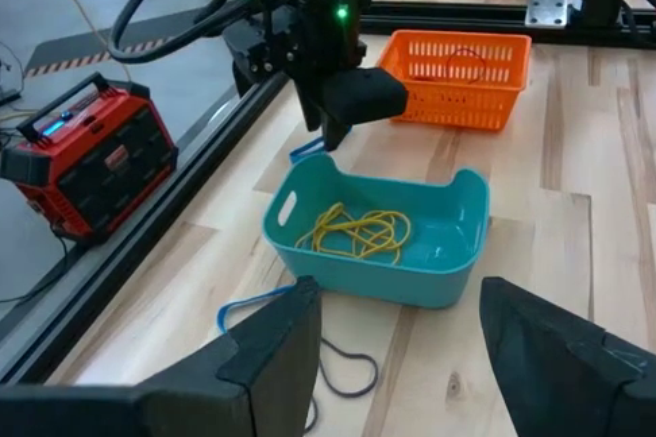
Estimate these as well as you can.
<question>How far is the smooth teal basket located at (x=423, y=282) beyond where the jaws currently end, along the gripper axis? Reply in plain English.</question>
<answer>The forward offset of the smooth teal basket from the gripper's fingertips along the gripper's axis is 15.5 cm.</answer>
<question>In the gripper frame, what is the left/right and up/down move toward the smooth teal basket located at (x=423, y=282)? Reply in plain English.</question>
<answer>To center the smooth teal basket located at (x=423, y=282) on the tool axis, the gripper moves 2.8 cm right and 8.0 cm down.</answer>
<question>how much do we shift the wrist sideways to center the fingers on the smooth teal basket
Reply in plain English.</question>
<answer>The lateral shift required before the jaws line up with the smooth teal basket is 2.8 cm right.</answer>
